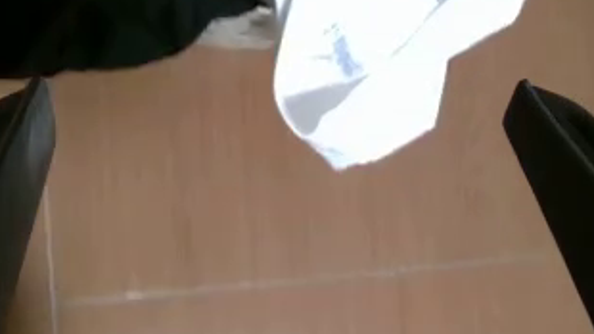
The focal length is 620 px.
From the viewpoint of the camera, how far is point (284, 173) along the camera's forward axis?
743 millimetres

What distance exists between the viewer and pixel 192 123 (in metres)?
0.719

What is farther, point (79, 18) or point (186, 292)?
point (186, 292)

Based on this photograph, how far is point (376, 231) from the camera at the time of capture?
769mm

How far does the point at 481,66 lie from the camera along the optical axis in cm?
81.1

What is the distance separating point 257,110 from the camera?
73.5 centimetres

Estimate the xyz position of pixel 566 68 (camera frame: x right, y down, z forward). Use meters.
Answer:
(0.350, -0.131, 0.842)

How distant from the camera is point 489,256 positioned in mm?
804

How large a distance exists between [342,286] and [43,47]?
1.657ft

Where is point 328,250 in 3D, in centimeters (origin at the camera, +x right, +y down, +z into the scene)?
(3.6, 9.8, 75.4)

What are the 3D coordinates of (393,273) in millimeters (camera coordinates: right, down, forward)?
(115, 127, 773)

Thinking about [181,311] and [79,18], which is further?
[181,311]

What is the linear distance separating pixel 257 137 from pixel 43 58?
0.408m

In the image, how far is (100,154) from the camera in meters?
0.694

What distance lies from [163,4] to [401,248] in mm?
514

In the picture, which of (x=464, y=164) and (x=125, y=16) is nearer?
(x=125, y=16)

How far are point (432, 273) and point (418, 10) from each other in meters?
0.471

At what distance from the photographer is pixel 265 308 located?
733mm

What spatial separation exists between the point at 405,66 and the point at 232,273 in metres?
0.403

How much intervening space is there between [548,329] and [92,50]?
690mm

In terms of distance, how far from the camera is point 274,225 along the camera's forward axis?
0.739 metres
